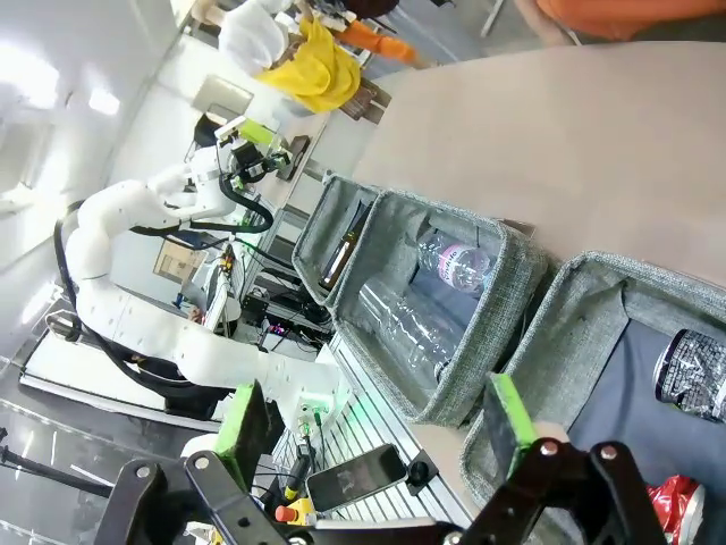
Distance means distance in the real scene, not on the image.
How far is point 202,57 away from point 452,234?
17.950 ft

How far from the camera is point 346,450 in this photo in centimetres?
87.0

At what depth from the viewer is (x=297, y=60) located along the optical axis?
6.970ft

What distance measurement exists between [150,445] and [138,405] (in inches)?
14.99

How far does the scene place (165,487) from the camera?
0.291 ft

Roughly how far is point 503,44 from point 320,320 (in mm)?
2142

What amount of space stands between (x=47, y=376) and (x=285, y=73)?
3158 millimetres

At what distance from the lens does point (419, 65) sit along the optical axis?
2.46 metres

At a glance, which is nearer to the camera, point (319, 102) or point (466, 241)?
point (466, 241)

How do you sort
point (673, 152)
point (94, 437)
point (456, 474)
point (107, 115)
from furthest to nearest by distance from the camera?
point (107, 115) > point (94, 437) > point (456, 474) > point (673, 152)

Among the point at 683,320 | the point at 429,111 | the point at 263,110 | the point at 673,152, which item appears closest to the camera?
the point at 683,320

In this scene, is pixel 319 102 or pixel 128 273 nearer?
pixel 319 102

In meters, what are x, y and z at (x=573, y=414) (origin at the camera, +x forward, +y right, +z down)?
(0.328, 0.191, 0.122)

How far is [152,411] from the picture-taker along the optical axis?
3243mm

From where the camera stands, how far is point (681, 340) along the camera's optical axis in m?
0.26

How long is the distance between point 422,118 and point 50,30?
2.64 metres

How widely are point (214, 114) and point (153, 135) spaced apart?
0.85 m

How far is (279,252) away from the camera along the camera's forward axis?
232.5 cm

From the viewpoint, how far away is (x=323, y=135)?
221.1 cm

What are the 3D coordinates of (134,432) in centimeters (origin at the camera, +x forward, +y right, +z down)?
(306.7, -200.9, 132.7)

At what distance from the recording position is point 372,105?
2308 millimetres

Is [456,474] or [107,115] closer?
[456,474]

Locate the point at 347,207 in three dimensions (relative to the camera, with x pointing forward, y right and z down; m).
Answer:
(0.901, -0.035, -0.162)
